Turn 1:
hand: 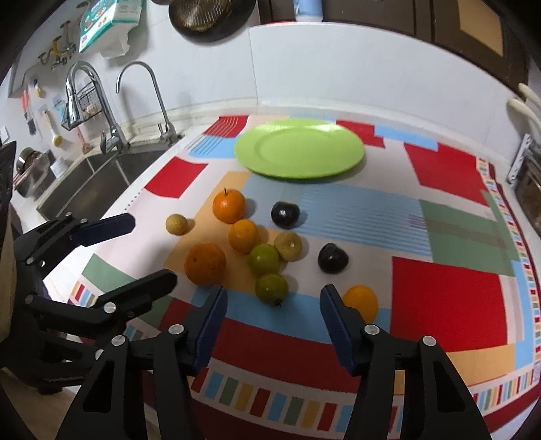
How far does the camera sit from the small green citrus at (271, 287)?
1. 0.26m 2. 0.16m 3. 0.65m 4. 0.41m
2. 0.16m
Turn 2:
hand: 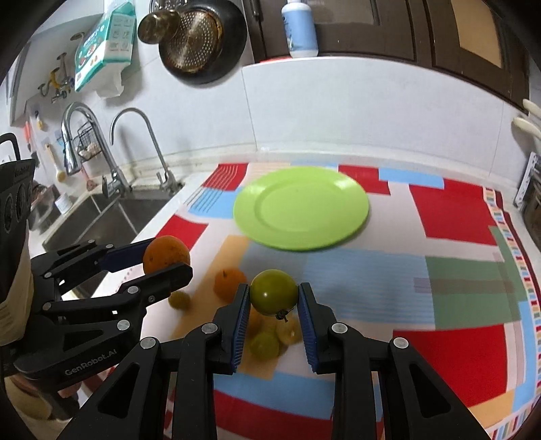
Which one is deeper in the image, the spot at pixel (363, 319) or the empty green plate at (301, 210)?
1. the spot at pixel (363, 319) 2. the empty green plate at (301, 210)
2. the empty green plate at (301, 210)
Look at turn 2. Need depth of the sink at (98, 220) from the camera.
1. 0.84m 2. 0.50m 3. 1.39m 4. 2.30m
2. 0.50m
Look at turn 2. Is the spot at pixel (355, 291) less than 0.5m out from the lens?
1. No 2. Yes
2. Yes
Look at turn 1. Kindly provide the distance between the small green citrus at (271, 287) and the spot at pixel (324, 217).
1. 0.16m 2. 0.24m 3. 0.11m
3. 0.11m
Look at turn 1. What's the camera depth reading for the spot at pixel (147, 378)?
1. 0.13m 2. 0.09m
1. 0.13m
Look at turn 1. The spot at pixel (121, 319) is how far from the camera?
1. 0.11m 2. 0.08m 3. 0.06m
2. 0.08m
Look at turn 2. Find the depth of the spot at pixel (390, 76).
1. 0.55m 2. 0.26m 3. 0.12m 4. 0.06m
2. 0.26m
